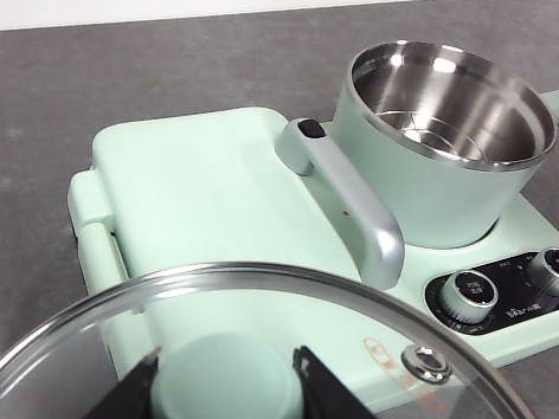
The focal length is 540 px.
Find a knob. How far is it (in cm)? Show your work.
Position in the image: (469, 295)
Endpoints: (449, 315), (487, 277)
Size in pixels = sqrt((487 - 449)**2 + (315 - 277)**2) = 54 px
True size ~ 3.9 cm
Distance = focal length * true size / size in pixels = 540 * 3.9 / 54 = 39.0 cm
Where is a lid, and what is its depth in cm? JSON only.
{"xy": [461, 417], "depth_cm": 15.9}
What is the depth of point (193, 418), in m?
0.100
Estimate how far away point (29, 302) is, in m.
0.404
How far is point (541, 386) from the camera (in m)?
0.411
